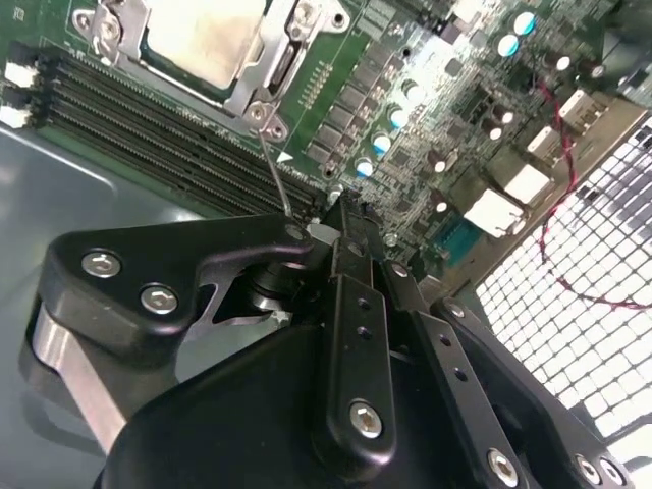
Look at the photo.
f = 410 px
the cpu cover at (269,70) camera distance (millimetres) = 175
pixel (137,178) depth from viewpoint (millimetres) = 209
pixel (454,62)/the perforated panel at (571,305) closer to camera = perforated panel at (571,305)
point-to-point distance the thin locking lever at (283,198)–the perforated panel at (571,305) (millimetres) = 133
lens-to-thin locking lever at (283,198) distance (millimetres) = 206
pixel (365,333) camera range (millimetres) = 84
pixel (628,17) depth value (millimetres) = 158
pixel (490,455) to the cpu cover at (269,70) dist (millimetres) = 163
